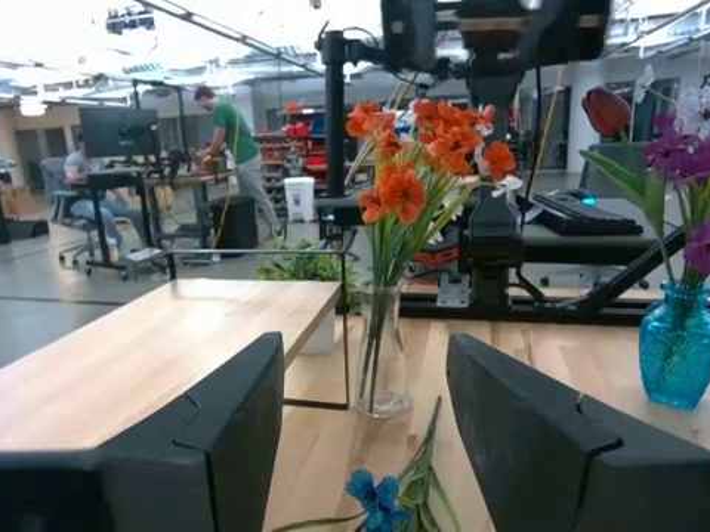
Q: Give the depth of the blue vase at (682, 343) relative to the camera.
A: 51.0 cm or so.
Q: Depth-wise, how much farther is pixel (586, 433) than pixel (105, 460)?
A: Close to 3.0 cm.
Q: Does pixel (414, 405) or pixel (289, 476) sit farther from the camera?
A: Looks like pixel (414, 405).
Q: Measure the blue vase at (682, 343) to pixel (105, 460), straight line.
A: Approximately 59.6 cm.
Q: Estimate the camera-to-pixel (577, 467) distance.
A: The depth is 6.2 cm.
